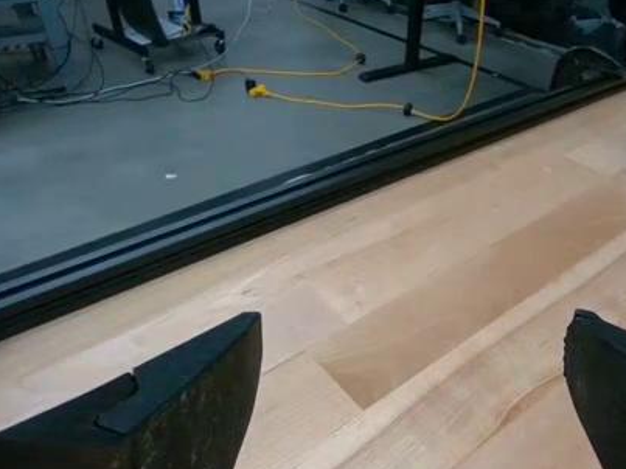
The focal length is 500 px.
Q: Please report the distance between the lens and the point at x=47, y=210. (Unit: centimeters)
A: I'd estimate 181.4 cm.
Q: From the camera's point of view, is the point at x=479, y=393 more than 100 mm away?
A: Yes
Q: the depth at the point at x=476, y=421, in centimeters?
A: Roughly 23.3 cm.
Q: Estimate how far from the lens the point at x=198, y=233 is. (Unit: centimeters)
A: It's about 33.0 cm away.
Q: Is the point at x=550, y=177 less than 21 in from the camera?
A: Yes
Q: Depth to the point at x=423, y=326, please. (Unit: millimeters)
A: Roughly 282 mm from the viewpoint.
